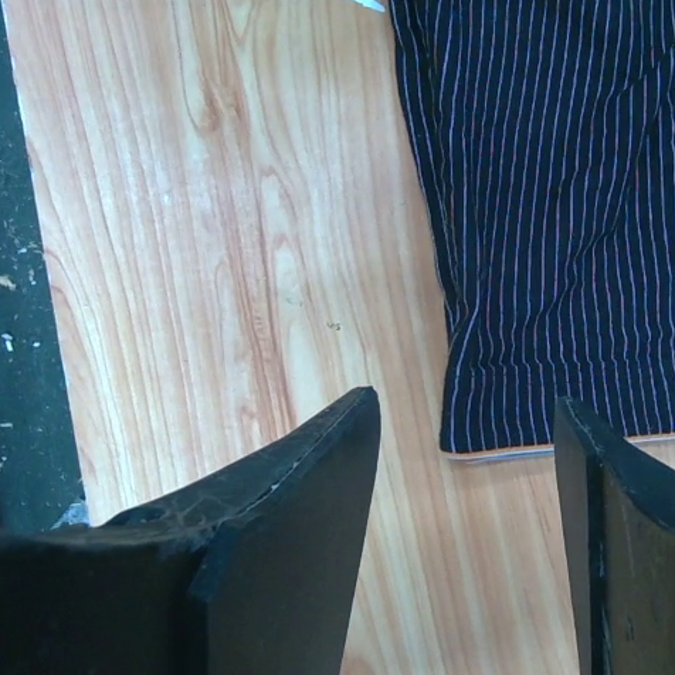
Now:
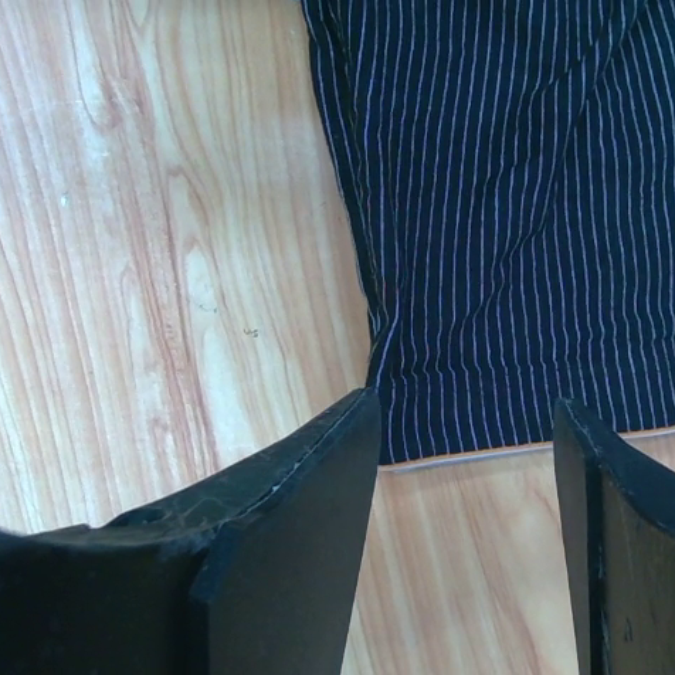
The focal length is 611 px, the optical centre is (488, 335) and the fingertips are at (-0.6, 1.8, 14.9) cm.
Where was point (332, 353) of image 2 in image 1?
[409, 347]
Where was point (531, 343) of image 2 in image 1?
[602, 340]
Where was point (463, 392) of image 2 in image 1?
[538, 386]
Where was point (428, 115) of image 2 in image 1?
[507, 118]
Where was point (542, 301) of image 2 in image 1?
[614, 299]
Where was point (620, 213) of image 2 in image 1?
out of view
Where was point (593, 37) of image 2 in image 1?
[667, 45]
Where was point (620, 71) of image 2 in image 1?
out of view
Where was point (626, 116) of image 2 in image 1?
out of view
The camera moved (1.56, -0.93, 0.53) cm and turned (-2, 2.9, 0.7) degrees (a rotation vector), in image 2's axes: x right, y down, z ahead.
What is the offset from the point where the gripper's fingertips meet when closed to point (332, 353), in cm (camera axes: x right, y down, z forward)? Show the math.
Match in image 1: (409, 347)
Lens distortion: small
Without the rotation = (409, 347) rotated by (2, -2.9, -0.7) degrees = (377, 327)
Shift in x = 377 - 332 = 45 px
Pixels from centre = 377 - 488 = -111 px
Depth = (focal length * move right - pixels from centre * move ahead) / shift = (611 * 1.56 - (-111) * 0.53) / 45 = (953.16 - (-58.83)) / 45 = 1011.99 / 45 = 22.5 cm
Right of the camera = (x - centre x) * depth / focal length = (332 - 488) * 22.5 / 611 = -5.7 cm
Down from the camera = (y - centre y) * depth / focal length = (353 - 335) * 22.5 / 611 = 0.7 cm
From the fingertips = (right, down, depth) - fingertips = (-5.7, 0.7, 22.5) - (-0.6, 1.8, 14.9) = (-5.1, -1.1, 7.6) cm
Is that point where the fingertips would close? no
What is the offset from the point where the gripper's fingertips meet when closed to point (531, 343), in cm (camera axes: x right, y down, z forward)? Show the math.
Match in image 1: (602, 340)
Lens distortion: small
Without the rotation = (602, 340) rotated by (2, -2.9, -0.7) degrees = (570, 318)
Shift in x = 570 - 531 = 39 px
Pixels from centre = 570 - 488 = 82 px
Depth = (focal length * move right - pixels from centre * move ahead) / shift = (611 * 1.56 - 82 * 0.53) / 39 = (953.16 - 43.46) / 39 = 909.7 / 39 = 23.3 cm
Right of the camera = (x - centre x) * depth / focal length = (531 - 488) * 23.3 / 611 = 1.6 cm
Down from the camera = (y - centre y) * depth / focal length = (343 - 335) * 23.3 / 611 = 0.3 cm
From the fingertips = (right, down, depth) - fingertips = (1.6, 0.3, 23.3) - (-0.6, 1.8, 14.9) = (2.2, -1.5, 8.4) cm
Is that point where the fingertips would close? no
